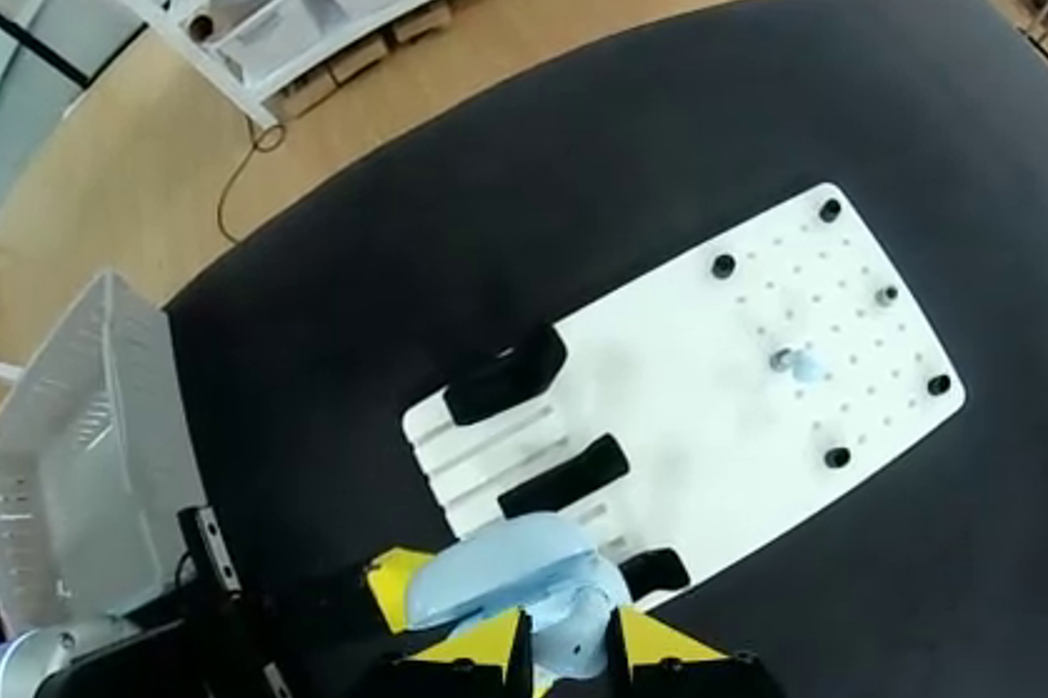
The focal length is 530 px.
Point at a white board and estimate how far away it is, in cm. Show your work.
Location: (726, 439)
Edges: (614, 293), (760, 547)
Size in pixels = sqrt((760 - 614)^2 + (547 - 293)^2) = 293 px
Physical size ≈ 15.7 cm
Distance = focal length * physical size / size in pixels = 530 * 15.7 / 293 = 28.4 cm
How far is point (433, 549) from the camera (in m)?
0.29
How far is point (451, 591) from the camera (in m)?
0.11
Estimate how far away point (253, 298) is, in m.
0.32
